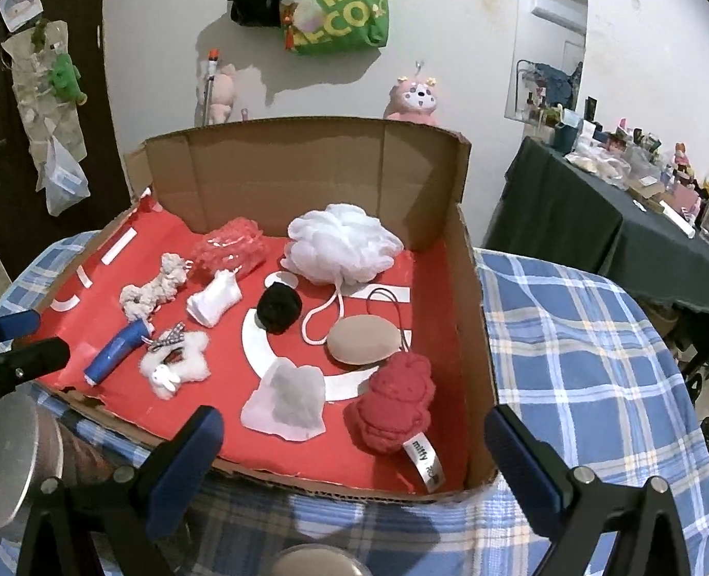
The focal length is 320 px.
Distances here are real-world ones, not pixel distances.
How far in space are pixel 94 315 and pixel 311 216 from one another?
234 mm

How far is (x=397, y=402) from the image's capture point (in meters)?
0.171

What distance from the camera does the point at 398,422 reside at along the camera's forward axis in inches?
6.38

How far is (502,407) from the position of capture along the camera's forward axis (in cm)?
9.3

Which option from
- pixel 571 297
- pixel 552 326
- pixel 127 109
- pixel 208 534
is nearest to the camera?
pixel 208 534

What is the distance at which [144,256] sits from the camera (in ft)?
0.973

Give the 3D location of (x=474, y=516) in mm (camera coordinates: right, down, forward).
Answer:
(72, 132, 140)

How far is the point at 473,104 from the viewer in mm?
958

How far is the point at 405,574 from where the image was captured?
116 mm

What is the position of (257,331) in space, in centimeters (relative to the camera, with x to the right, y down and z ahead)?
(-7.8, 3.4, 24.4)

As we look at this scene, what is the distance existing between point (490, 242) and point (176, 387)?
1.349m

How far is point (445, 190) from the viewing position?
0.292 meters

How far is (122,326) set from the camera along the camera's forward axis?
0.795 ft

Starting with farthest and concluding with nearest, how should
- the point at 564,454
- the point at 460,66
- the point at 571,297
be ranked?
the point at 460,66 > the point at 571,297 > the point at 564,454

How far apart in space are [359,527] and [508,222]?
1.225 meters

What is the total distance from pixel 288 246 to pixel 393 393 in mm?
171

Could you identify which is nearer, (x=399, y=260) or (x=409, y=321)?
(x=409, y=321)

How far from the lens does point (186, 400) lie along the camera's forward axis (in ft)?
0.627

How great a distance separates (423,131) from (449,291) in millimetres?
147

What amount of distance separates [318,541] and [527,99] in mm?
1324

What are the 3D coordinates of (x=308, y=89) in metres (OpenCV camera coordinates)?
(-0.168, -0.744, 0.999)

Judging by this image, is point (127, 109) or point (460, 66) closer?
point (460, 66)

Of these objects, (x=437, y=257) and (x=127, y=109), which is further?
(x=127, y=109)
